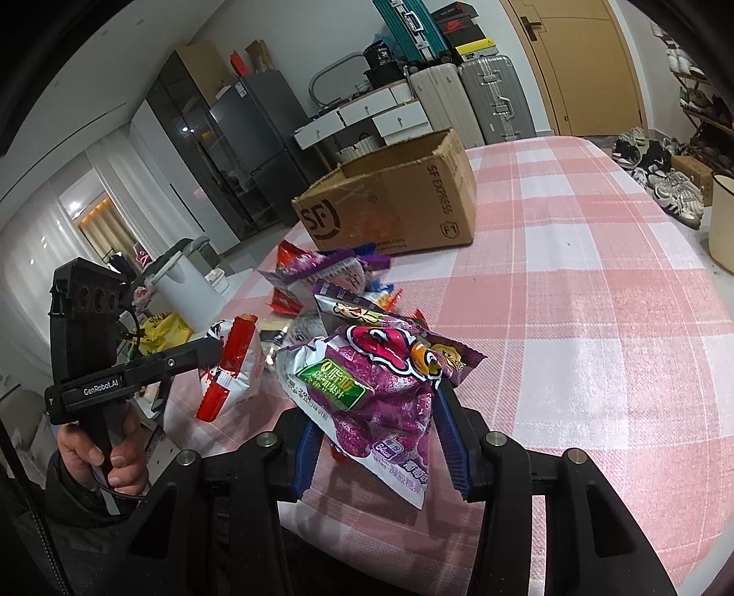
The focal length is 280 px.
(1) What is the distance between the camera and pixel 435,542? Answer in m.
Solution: 0.123 meters
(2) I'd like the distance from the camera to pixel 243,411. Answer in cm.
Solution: 27.8 centimeters
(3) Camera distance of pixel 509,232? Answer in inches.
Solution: 11.5 inches
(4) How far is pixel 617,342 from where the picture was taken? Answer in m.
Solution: 0.151 meters
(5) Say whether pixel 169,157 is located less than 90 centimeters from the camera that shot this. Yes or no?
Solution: no
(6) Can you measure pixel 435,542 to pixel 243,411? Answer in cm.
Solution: 24.3 centimeters
